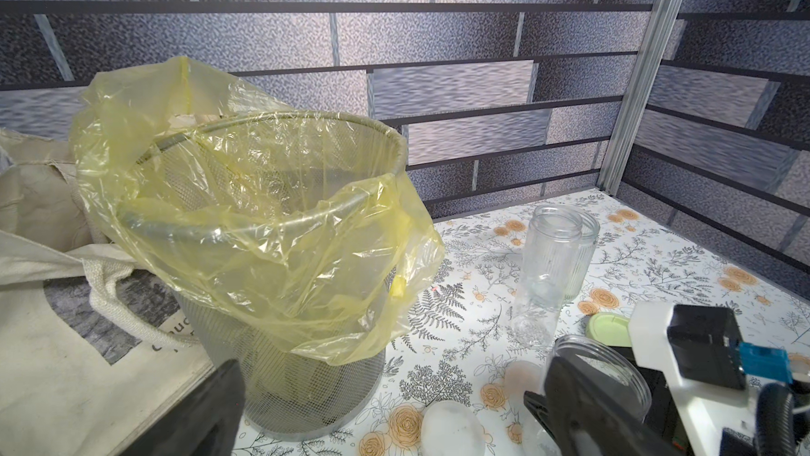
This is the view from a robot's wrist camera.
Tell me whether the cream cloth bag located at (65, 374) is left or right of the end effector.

left

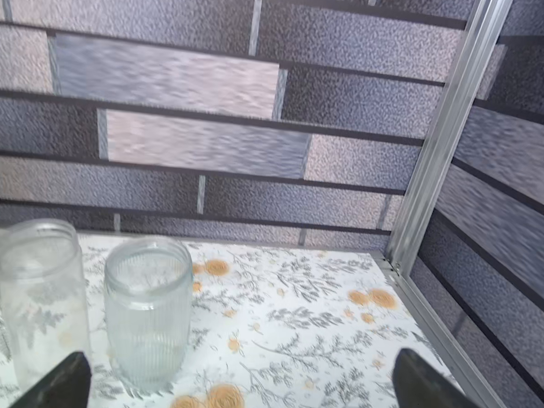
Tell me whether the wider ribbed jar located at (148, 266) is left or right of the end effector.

left

